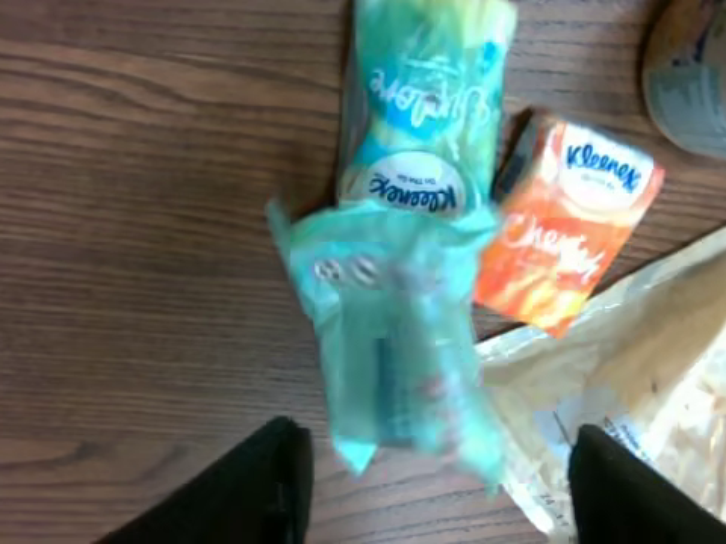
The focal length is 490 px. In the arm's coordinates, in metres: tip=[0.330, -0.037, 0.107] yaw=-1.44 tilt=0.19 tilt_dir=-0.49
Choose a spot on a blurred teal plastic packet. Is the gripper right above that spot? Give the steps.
Blurred teal plastic packet: at (390, 340)
Where the gripper would land: (414, 327)
Offset right in the picture ≈ -0.008 m
Offset up in the picture ≈ -0.005 m
Picture right, in the arm's axes = (cos(yaw), sin(yaw)) = (cos(-1.44), sin(-1.44)) = (0.130, -0.991)
Picture up, in the arm's axes = (-sin(yaw), cos(yaw)) = (0.991, 0.130)
Move = offset right × picture right + offset up × picture up = -0.008 × (0.130, -0.991) + (-0.005) × (0.991, 0.130) = (-0.006, 0.007) m
Goal = tip + move = (0.330, -0.037) + (-0.006, 0.007) = (0.324, -0.030) m
Distance to move = √((-0.006)² + 0.007²) = 0.009 m
Lined up (within 0.02 m)? 0.009 < 0.02, so yes
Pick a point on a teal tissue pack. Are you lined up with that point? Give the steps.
Teal tissue pack: at (422, 105)
Where the gripper would land: (414, 327)
Offset right in the picture ≈ 0.004 m
Offset up in the picture ≈ 0.065 m
Picture right, in the arm's axes = (cos(yaw), sin(yaw)) = (cos(-1.44), sin(-1.44)) = (0.130, -0.991)
Picture up, in the arm's axes = (-sin(yaw), cos(yaw)) = (0.991, 0.130)
Move = offset right × picture right + offset up × picture up = 0.004 × (0.130, -0.991) + 0.065 × (0.991, 0.130) = (0.065, 0.004) m
Goal = tip + move = (0.330, -0.037) + (0.065, 0.004) = (0.395, -0.033) m
Distance to move = √(0.065² + 0.004²) = 0.065 m
Lined up (within 0.02 m)? 0.065 ≥ 0.02, so no
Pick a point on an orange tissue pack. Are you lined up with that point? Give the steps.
Orange tissue pack: at (566, 227)
Where the gripper would land: (414, 327)
Offset right in the picture ≈ 0.055 m
Offset up in the picture ≈ 0.025 m
Picture right, in the arm's axes = (cos(yaw), sin(yaw)) = (cos(-1.44), sin(-1.44)) = (0.130, -0.991)
Picture up, in the arm's axes = (-sin(yaw), cos(yaw)) = (0.991, 0.130)
Move = offset right × picture right + offset up × picture up = 0.055 × (0.130, -0.991) + 0.025 × (0.991, 0.130) = (0.032, -0.051) m
Goal = tip + move = (0.330, -0.037) + (0.032, -0.051) = (0.362, -0.088) m
Distance to move = √(0.032² + (-0.051)²) = 0.060 m
Lined up (within 0.02 m)? 0.060 ≥ 0.02, so no
